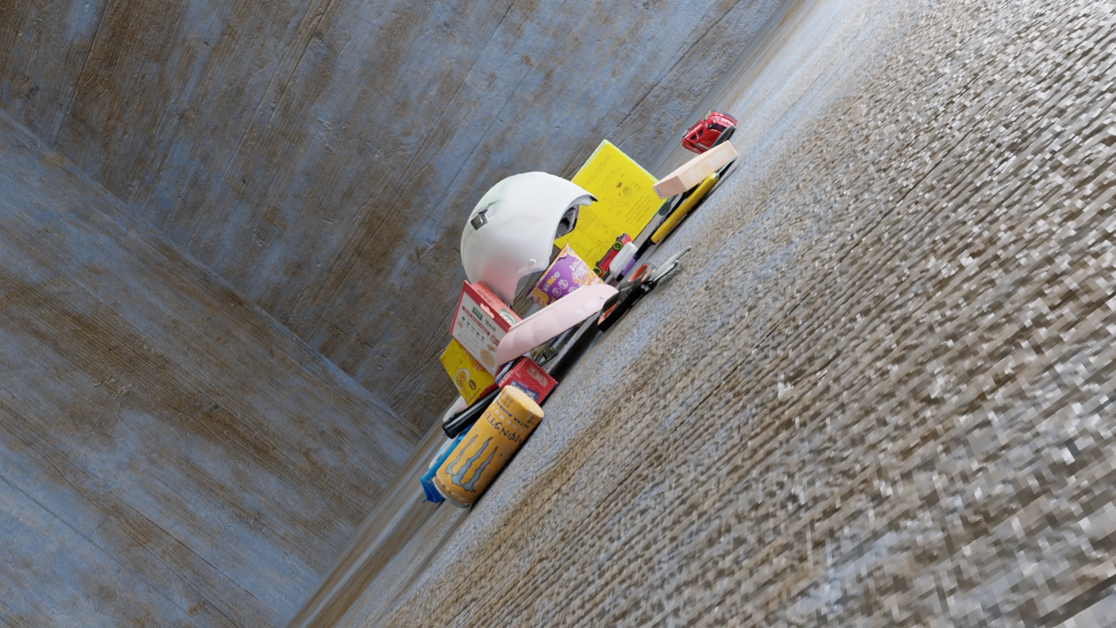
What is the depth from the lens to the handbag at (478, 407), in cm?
142.4
